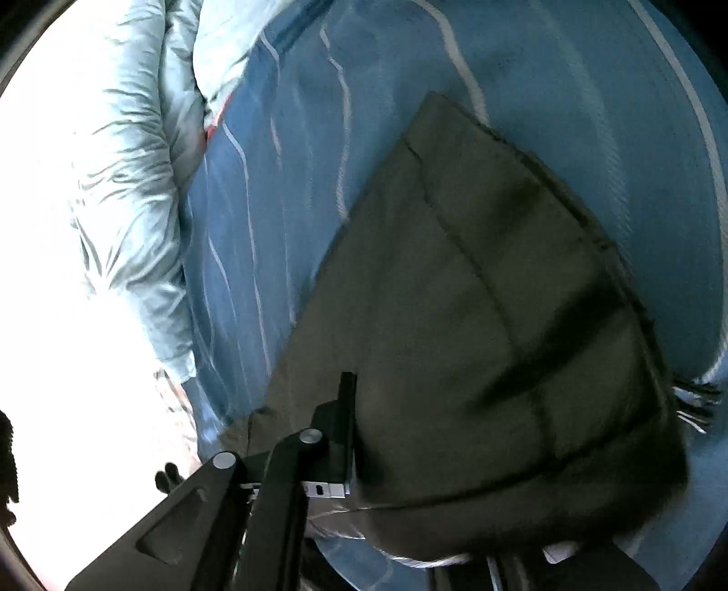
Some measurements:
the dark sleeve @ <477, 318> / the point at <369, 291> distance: 1.8 inches.
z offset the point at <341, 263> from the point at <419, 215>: 1.2 inches.
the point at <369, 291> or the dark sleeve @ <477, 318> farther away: The point at <369, 291>.
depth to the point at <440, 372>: 3.4 inches.
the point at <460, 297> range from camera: 3.2 inches.
